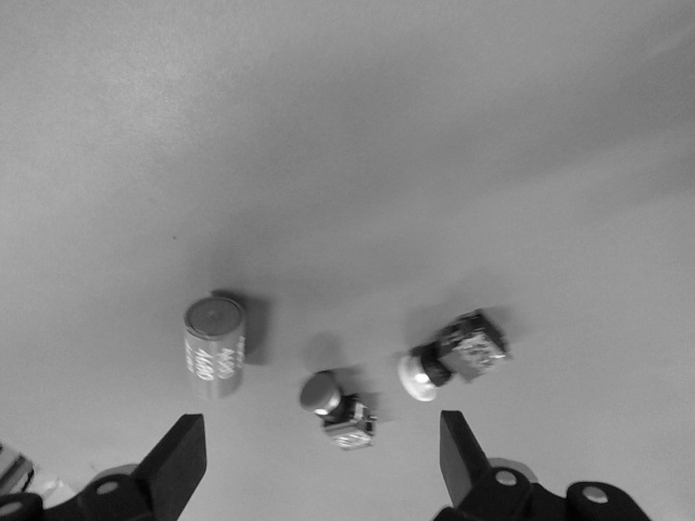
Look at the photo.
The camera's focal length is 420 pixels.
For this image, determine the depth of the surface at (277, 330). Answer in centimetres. 35.6 centimeters
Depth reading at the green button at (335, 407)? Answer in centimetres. 36.2 centimeters
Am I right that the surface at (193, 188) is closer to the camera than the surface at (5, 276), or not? yep
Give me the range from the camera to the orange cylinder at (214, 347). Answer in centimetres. 31.5 centimeters
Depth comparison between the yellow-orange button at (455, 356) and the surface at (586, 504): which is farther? the yellow-orange button at (455, 356)
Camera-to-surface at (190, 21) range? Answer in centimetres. 22.7 centimeters
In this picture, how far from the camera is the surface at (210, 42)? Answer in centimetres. 23.2 centimeters
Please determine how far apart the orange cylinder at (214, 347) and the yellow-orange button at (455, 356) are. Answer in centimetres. 17.8 centimeters
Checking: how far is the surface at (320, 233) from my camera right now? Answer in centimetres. 29.3 centimeters
